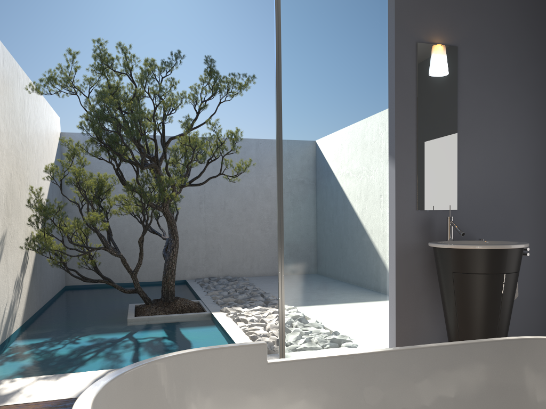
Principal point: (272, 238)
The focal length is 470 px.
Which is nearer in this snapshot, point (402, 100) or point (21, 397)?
point (21, 397)

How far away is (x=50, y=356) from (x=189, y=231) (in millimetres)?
4986

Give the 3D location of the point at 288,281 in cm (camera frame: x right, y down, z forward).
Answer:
(12, 32, 349)

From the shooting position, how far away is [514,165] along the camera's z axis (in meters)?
3.87

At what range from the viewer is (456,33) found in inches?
144

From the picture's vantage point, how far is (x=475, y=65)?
3729 mm

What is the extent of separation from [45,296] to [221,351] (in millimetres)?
5861

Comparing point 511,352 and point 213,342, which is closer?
point 511,352

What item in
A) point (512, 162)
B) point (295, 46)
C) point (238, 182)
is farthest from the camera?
point (238, 182)

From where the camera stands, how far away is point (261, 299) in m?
6.70

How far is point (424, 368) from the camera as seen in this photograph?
6.18ft

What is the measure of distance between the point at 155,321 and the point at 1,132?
103 inches

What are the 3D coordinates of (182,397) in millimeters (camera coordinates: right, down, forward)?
(-305, 531, 1580)

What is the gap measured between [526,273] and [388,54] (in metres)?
2.13

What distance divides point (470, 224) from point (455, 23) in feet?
5.16

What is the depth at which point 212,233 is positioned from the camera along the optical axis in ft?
30.2

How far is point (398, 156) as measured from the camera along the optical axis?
3572 millimetres

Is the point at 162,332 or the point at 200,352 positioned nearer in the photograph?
the point at 200,352

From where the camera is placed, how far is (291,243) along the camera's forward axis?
11.4 ft

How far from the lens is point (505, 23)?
12.4 feet

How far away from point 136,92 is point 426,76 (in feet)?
10.2

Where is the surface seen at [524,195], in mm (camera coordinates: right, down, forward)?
(2086, -361, 3904)

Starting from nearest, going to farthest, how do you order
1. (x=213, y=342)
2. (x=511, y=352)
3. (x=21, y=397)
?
(x=511, y=352) → (x=21, y=397) → (x=213, y=342)
